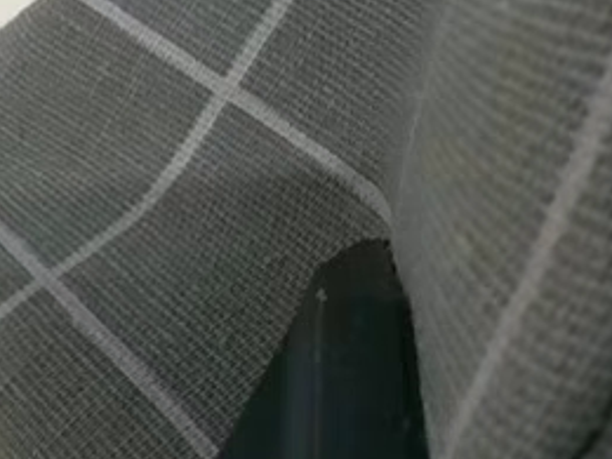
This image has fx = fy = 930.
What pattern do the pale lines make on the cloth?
A grid of large checks
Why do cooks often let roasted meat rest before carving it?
Resting helps the meat hold on to its juices when it is cut.
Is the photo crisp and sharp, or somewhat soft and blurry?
Somewhat soft and blurry
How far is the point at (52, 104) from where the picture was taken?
It's 12.7 centimetres away.
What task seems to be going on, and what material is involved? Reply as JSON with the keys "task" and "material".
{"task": "handling or moving cloth", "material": "fabric"}
